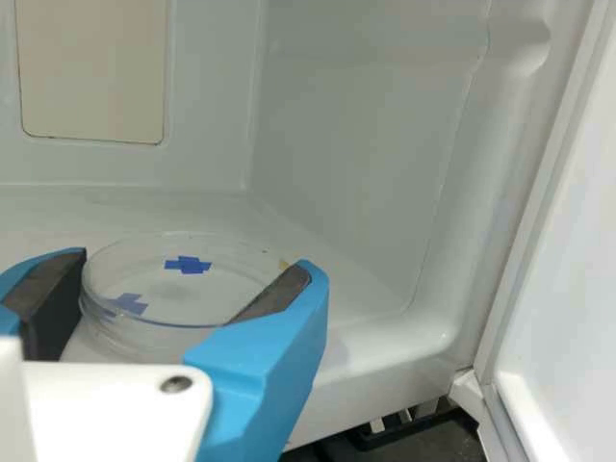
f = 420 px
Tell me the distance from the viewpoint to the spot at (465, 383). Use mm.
It's roughly 223 mm from the lens.
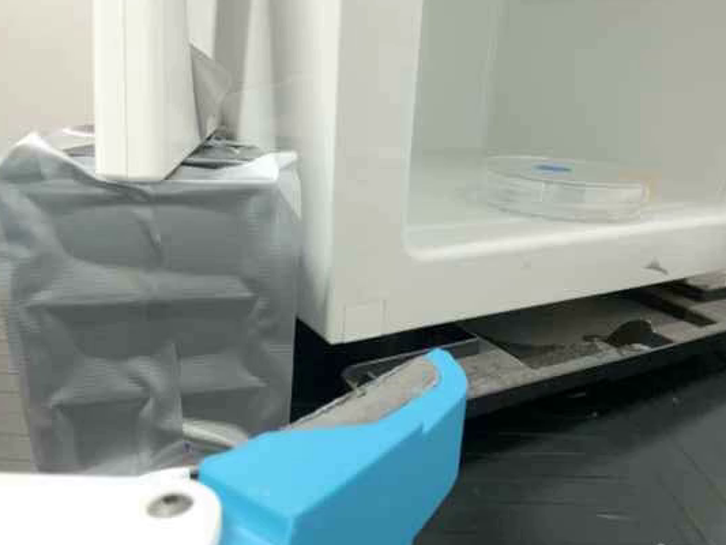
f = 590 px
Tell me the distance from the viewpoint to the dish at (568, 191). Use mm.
It's roughly 315 mm from the lens.
